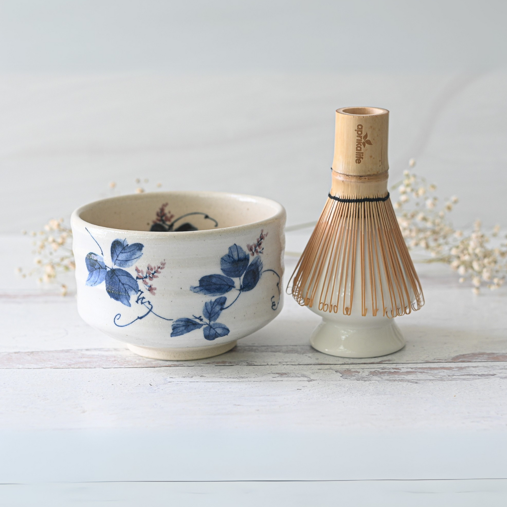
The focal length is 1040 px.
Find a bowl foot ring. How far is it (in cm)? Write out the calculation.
Pixel: (182, 351)
Endpoints: (134, 352), (235, 345)
Apparent size = sqrt((235 - 134)**2 + (352 - 345)**2) = 101 px
Actual size ~ 5.7 cm
Distance from the camera = focal length * actual size / apparent size = 1040 * 5.7 / 101 = 58.7 cm
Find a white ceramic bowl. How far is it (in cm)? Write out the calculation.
Pixel: (179, 269)
Endpoints: (75, 272), (282, 267)
Apparent size = sqrt((282 - 75)**2 + (272 - 267)**2) = 207 px
Actual size ~ 11.0 cm
Distance from the camera = focal length * actual size / apparent size = 1040 * 11.0 / 207 = 55.3 cm
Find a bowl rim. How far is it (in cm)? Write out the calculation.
Pixel: (181, 234)
Endpoints: (70, 216), (285, 210)
Apparent size = sqrt((285 - 70)**2 + (216 - 210)**2) = 215 px
Actual size ~ 11.8 cm
Distance from the camera = focal length * actual size / apparent size = 1040 * 11.8 / 215 = 57.1 cm
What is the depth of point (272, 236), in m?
0.566
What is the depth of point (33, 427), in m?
0.521
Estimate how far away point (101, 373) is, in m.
0.575
